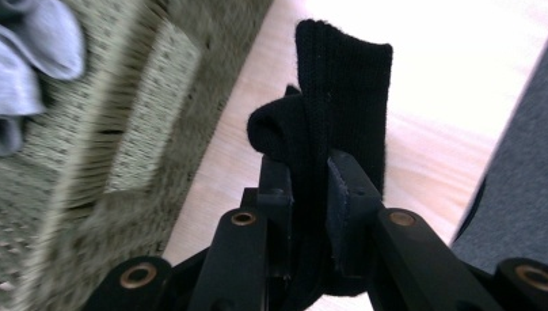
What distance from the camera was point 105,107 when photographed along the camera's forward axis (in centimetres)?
10.6

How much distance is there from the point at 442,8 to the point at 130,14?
0.637ft

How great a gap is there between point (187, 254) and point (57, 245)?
0.12 meters

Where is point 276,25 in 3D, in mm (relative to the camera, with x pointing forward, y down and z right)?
(211, -93, 2)

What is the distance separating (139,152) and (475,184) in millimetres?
207

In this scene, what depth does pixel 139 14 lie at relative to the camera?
4.02 inches

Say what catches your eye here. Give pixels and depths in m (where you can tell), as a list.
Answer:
- black sock [341,107]
- grey sock [33,53]: 0.215 m

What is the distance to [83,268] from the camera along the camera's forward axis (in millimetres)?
134

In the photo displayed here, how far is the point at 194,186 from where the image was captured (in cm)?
22.2

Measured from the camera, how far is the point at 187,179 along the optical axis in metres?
0.21

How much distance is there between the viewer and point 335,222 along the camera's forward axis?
83mm

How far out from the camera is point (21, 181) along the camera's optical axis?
0.790 feet

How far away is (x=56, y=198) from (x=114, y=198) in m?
0.03

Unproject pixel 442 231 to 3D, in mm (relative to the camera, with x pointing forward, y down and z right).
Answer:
(199, 52, 116)

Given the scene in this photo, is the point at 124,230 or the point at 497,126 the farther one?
the point at 497,126

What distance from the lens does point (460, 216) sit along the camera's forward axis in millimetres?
197

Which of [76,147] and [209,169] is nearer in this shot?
[76,147]

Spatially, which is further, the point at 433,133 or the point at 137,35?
the point at 433,133
